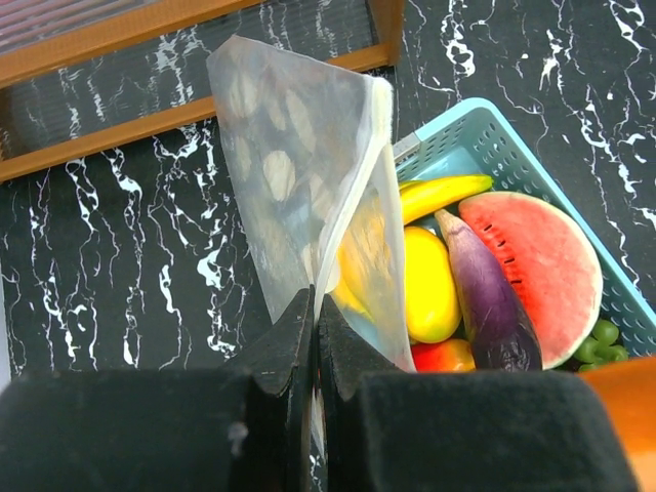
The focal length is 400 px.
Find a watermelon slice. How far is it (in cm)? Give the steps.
Pixel: (547, 258)
Edges: (505, 192), (584, 337)
Size in pixels = √((584 - 505)² + (337 - 192)²) = 165 px
Actual size ≈ 12.5 cm
Depth = focal length · actual size / size in pixels = 400 · 12.5 / 165 = 30.3 cm
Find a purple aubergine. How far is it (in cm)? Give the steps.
Pixel: (499, 330)
Edges: (459, 299), (510, 284)
Size in pixels = √((510 - 459)² + (299 - 284)²) = 53 px
Actual size ≈ 3.7 cm
Depth = focal length · actual size / size in pixels = 400 · 3.7 / 53 = 27.9 cm
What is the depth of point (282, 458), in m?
0.058
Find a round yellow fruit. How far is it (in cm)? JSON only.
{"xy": [434, 315], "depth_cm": 30.7}
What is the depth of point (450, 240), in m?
0.332
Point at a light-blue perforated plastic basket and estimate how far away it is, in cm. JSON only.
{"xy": [469, 138], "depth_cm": 37.8}
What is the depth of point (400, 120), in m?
0.419
